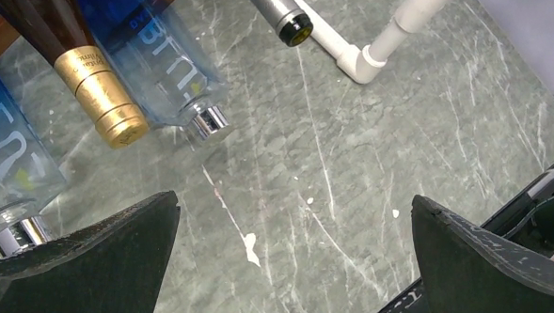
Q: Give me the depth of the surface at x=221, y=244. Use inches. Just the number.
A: 15.3
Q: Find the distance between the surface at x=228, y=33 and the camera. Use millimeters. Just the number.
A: 494
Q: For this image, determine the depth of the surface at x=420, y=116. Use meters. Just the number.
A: 0.538
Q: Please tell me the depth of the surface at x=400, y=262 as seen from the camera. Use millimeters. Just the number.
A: 437
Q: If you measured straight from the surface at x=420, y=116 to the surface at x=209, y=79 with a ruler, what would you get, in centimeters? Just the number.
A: 29.9
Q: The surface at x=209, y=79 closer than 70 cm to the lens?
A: yes
